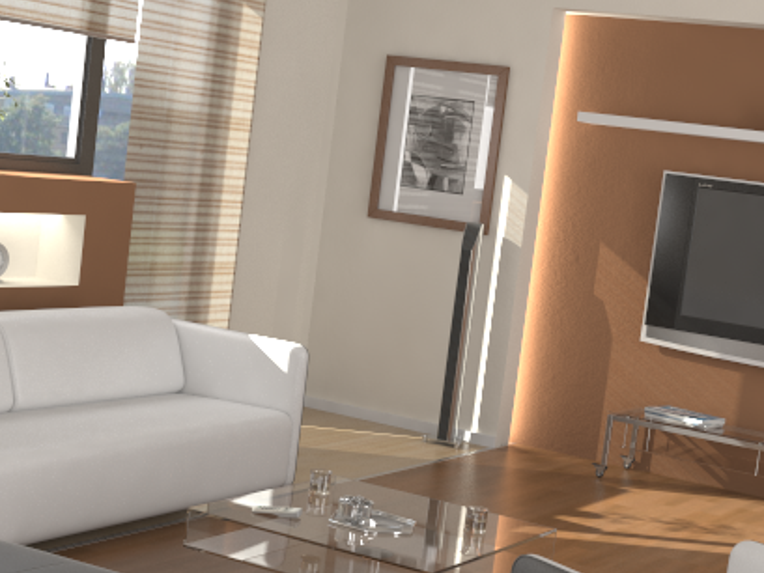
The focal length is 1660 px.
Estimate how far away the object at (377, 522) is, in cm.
539.9
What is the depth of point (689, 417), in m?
8.225
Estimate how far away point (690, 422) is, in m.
8.226
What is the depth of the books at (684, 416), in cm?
823.2
